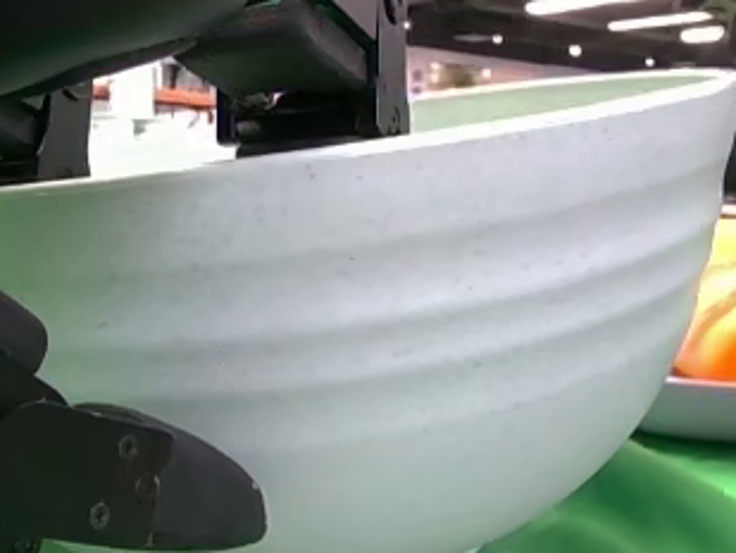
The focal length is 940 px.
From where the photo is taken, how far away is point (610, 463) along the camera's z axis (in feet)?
0.915

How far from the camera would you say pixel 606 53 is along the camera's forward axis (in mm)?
6957

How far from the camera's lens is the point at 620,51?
6.972m

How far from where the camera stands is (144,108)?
42.98 inches

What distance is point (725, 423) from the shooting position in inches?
13.11
